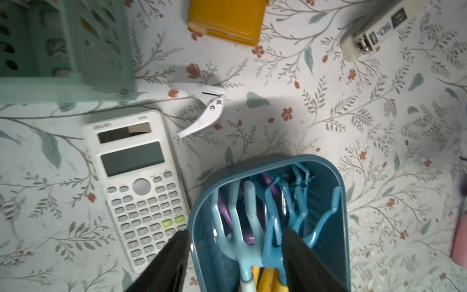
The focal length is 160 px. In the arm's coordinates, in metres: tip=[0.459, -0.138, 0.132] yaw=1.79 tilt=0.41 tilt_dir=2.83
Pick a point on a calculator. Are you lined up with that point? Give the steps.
Calculator: at (141, 192)
Where the gripper would land: (214, 178)
Error right in the image ≈ -0.079 m
Error up in the image ≈ -0.007 m
Image right, in the arm's axes = (cos(yaw), sin(yaw)) = (cos(1.79), sin(1.79)) = (-0.217, 0.976)
Image up, in the arm's axes = (-sin(yaw), cos(yaw)) = (-0.976, -0.217)
Move = error right · image right + error up · image up = -0.079 · (-0.217, 0.976) + (-0.007) · (-0.976, -0.217) = (0.024, -0.076) m
Goal = tip + move = (0.459, -0.138) + (0.024, -0.076) = (0.483, -0.214) m
Distance to move = √(0.024² + (-0.076)²) = 0.080 m
Lined up (within 0.02 m)? 0.080 ≥ 0.02, so no
